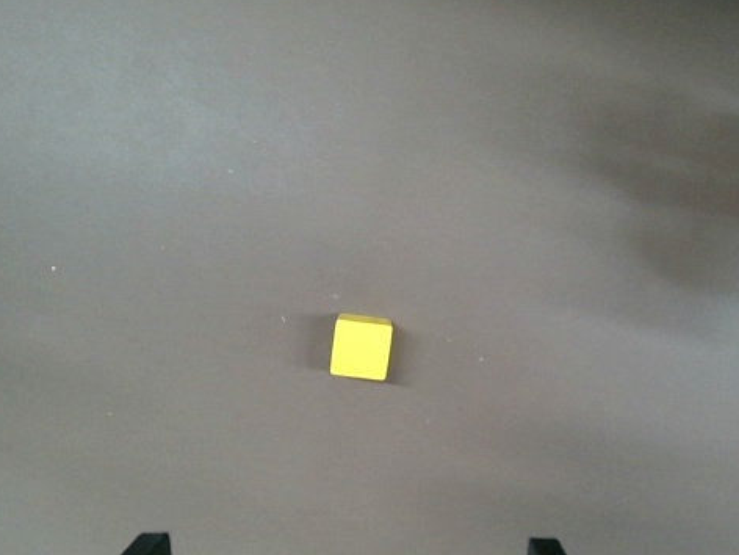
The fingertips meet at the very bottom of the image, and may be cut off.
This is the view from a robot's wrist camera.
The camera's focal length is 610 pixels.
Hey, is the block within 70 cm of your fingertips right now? yes
